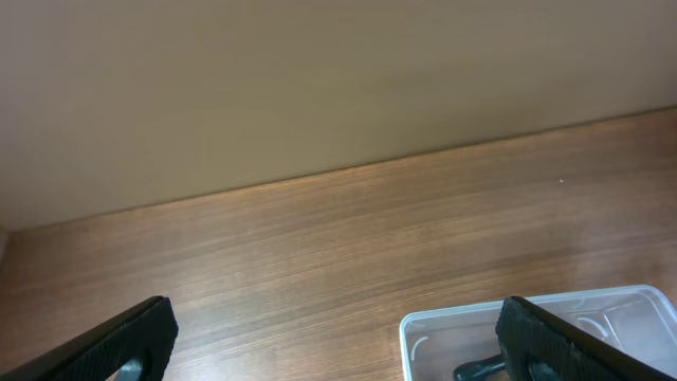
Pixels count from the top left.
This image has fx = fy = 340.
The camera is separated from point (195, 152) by 20 in.
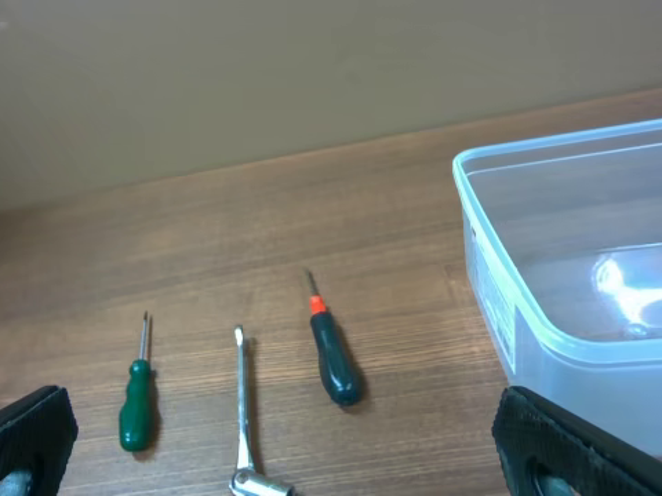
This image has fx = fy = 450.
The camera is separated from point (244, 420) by 11 in.
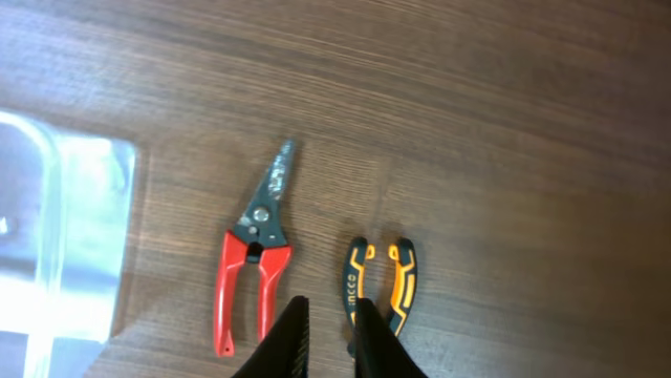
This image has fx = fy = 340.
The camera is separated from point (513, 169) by 11 in.
